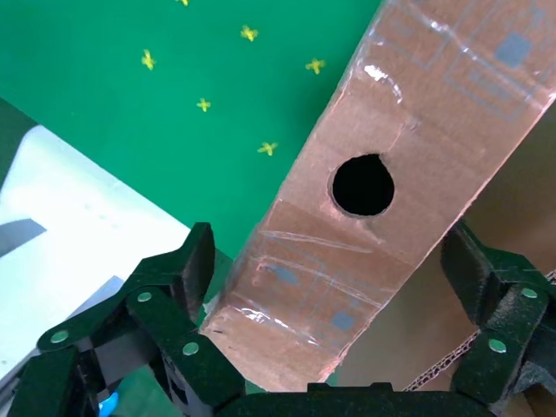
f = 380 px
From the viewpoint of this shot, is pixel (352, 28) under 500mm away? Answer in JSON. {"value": true}
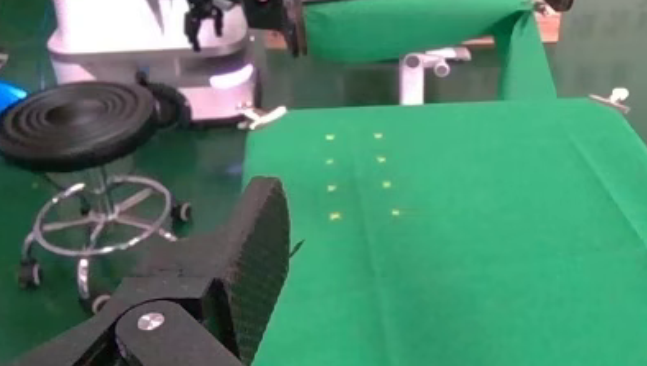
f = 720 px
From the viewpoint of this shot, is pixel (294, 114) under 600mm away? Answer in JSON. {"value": false}
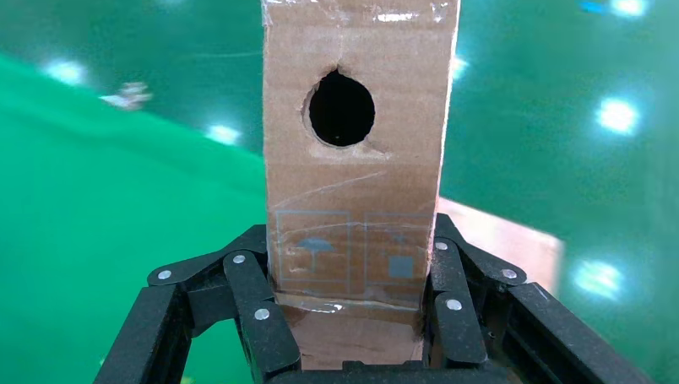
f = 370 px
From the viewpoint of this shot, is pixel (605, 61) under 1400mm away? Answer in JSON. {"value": true}
